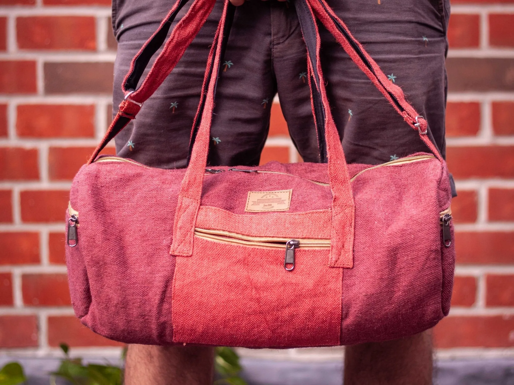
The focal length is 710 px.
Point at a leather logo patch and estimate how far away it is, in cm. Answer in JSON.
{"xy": [268, 201], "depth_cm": 96.2}
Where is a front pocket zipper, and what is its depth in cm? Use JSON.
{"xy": [264, 243], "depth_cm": 92.0}
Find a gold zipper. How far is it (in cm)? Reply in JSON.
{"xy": [264, 170], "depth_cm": 102.4}
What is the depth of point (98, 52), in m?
1.52
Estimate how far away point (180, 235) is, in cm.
92.9
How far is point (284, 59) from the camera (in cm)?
104.4
